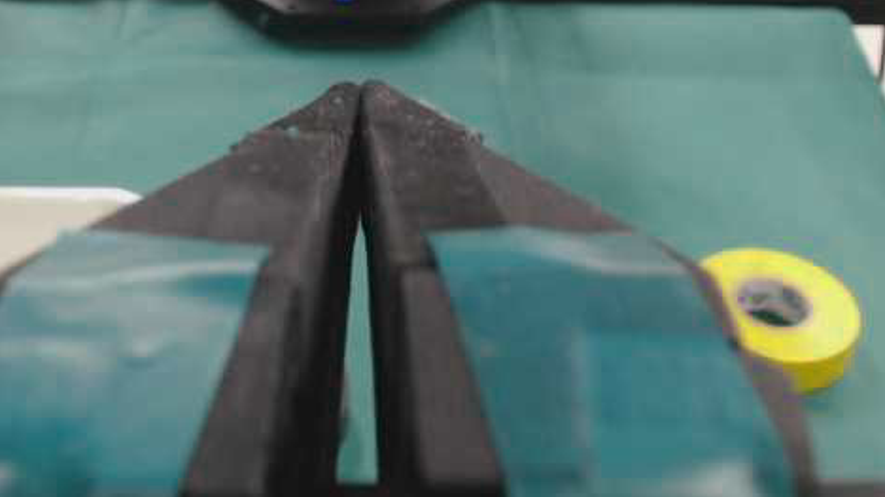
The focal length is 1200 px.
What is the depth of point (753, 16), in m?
0.823
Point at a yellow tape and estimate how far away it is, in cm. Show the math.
Location: (798, 320)
Edge pixels: (717, 254), (850, 359)
Apparent size = sqrt((850 - 717)**2 + (359 - 254)**2) = 169 px
True size ~ 7.6 cm
Depth = focal length * true size / apparent size = 1200 * 7.6 / 169 = 54.0 cm
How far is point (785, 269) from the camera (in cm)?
56.6
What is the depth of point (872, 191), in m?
0.653
